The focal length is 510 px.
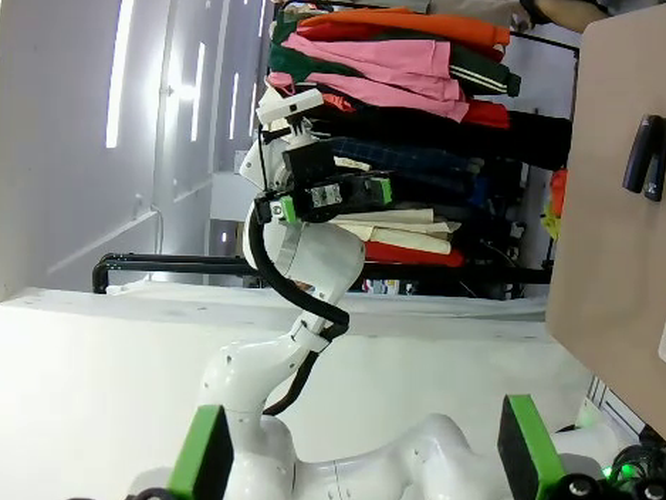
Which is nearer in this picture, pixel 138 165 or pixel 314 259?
pixel 314 259

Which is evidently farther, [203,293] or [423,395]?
[203,293]

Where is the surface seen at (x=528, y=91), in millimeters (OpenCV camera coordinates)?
(1139, -936, 2778)

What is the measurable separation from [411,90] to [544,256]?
1.468 m

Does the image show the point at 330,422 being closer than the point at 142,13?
Yes

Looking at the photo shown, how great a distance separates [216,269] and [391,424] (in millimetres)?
942

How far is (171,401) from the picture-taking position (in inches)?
70.93

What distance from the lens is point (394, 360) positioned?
1912 mm

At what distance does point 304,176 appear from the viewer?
0.574 m

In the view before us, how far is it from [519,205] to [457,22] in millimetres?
1699

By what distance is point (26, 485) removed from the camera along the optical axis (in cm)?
187.5

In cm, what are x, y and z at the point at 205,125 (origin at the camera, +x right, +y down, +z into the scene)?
(-131.1, -126.9, 506.9)

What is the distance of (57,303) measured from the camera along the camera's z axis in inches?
71.96

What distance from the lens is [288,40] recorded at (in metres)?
1.780

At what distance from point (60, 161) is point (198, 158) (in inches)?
110.51

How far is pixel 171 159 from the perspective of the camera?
410.6 cm

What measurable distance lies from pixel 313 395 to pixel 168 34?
308.5 cm

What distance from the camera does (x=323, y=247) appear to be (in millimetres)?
682

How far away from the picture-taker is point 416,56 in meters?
1.630

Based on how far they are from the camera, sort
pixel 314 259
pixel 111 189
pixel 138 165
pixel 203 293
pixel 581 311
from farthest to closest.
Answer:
pixel 138 165, pixel 111 189, pixel 203 293, pixel 581 311, pixel 314 259

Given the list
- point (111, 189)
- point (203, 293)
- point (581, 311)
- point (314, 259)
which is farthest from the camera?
point (111, 189)

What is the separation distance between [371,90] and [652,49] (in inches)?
45.35

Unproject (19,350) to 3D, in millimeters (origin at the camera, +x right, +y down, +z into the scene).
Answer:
(-1246, 385, 1753)
